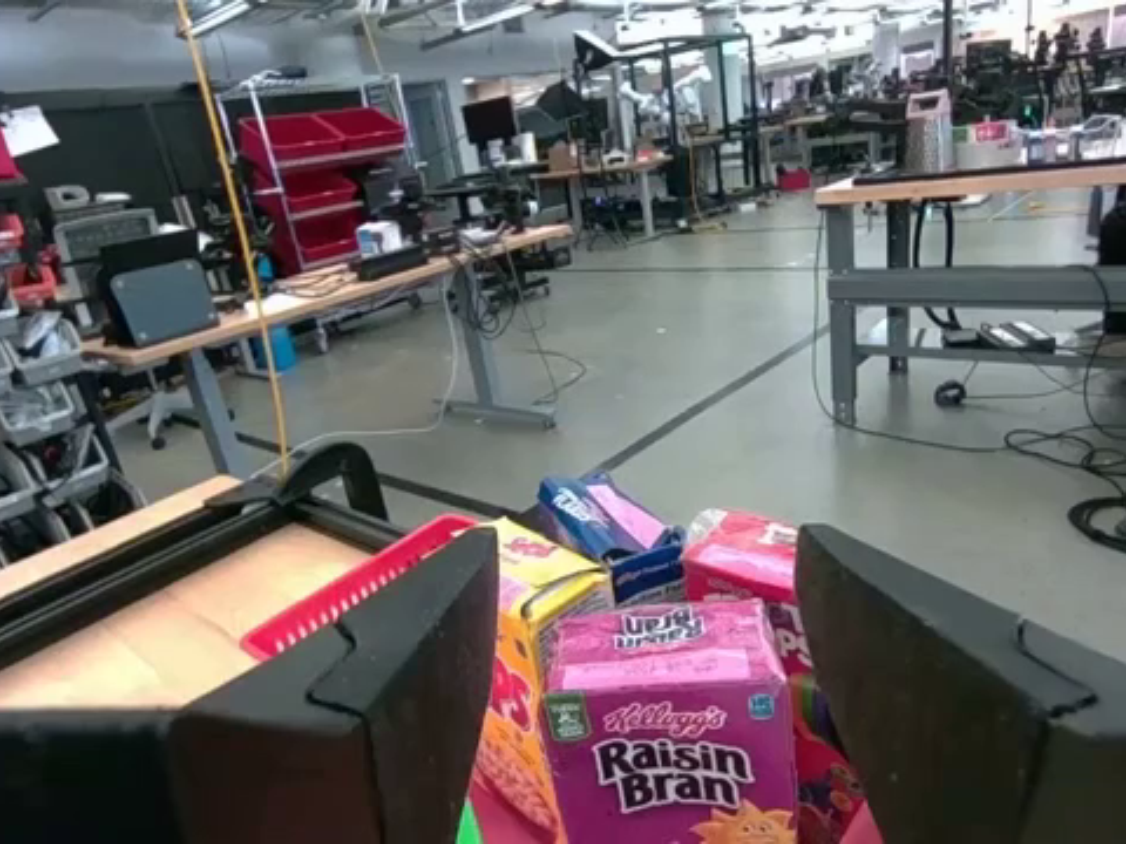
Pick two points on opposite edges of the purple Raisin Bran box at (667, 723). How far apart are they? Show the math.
Real span ≈ 7.2 cm
Endpoints: (545, 733), (791, 714)
Span in pixels = √((791 - 545)² + (733 - 714)²) = 247 px
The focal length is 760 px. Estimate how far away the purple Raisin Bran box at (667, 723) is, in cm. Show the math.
Distance = focal length · real span / span in pixels = 760 · 7.2 / 247 = 22.2 cm
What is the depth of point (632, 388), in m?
3.390
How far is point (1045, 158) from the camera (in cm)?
206.6
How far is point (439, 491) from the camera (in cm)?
267.0
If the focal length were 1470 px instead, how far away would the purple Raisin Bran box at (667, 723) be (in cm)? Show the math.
Distance = focal length · real span / span in pixels = 1470 · 7.2 / 247 = 42.9 cm
